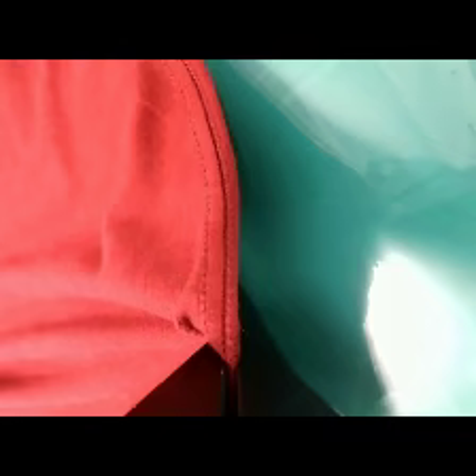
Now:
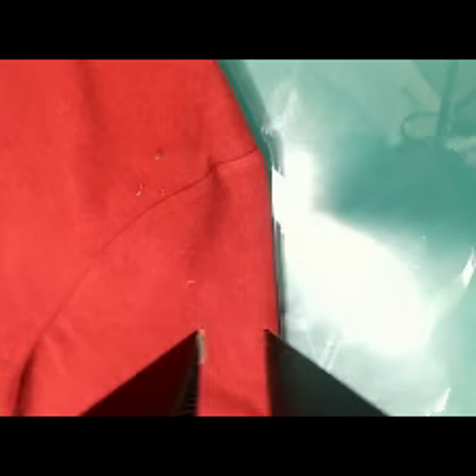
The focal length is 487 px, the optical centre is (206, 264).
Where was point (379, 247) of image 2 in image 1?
out of view
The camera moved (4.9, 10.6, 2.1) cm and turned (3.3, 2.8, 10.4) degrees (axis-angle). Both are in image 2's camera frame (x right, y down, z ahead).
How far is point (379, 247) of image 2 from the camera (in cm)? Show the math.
Match in image 1: out of view, so can't triangulate
Depth by eye ≈ 20.1 cm
